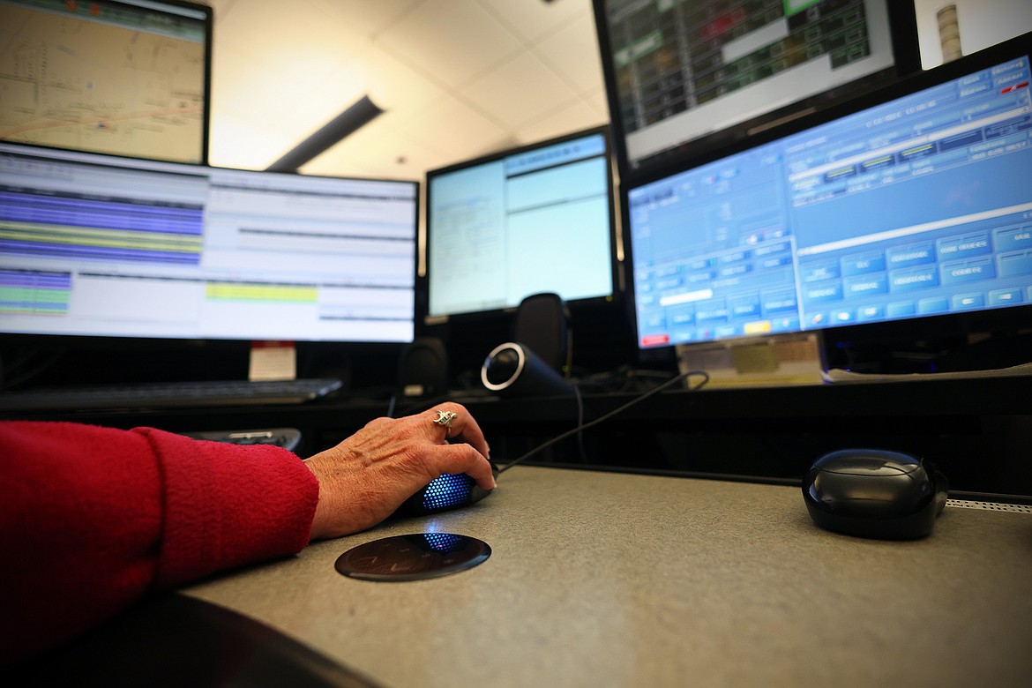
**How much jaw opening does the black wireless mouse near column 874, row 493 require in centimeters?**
5.7

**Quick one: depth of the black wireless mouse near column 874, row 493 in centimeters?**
36.9

